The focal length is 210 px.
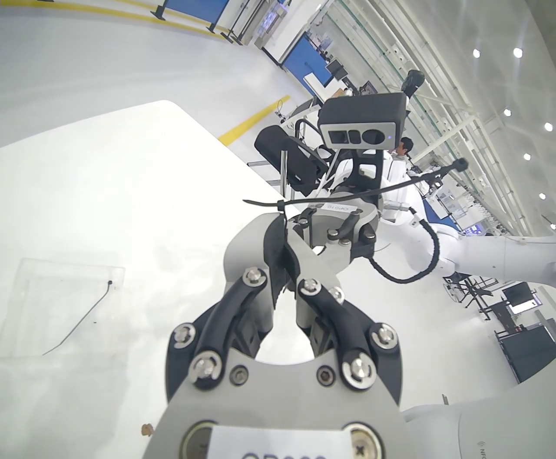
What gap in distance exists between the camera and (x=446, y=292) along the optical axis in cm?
364.0

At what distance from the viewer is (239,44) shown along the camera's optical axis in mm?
3739

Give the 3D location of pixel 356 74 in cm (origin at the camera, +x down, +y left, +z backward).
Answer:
(-365.6, -172.8, -475.0)

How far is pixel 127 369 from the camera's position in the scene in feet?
0.72

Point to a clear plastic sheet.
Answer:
(26,313)

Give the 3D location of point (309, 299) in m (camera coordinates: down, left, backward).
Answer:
(0.028, -0.011, -0.084)

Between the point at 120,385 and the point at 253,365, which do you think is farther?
the point at 120,385

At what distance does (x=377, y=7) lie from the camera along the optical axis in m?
3.87

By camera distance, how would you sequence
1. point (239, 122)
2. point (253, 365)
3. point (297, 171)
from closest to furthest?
point (253, 365), point (297, 171), point (239, 122)

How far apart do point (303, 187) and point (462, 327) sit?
12.455 feet

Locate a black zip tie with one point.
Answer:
[281,205]

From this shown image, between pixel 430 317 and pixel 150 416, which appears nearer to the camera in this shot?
pixel 150 416

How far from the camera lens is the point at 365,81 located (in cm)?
478.7

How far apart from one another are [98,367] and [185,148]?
428mm

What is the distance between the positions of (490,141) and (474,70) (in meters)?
1.51

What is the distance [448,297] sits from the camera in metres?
3.55

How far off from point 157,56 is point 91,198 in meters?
2.39

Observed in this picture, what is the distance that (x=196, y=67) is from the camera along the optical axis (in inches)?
88.25

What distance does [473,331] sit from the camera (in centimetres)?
327.6

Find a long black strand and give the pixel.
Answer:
[391,187]
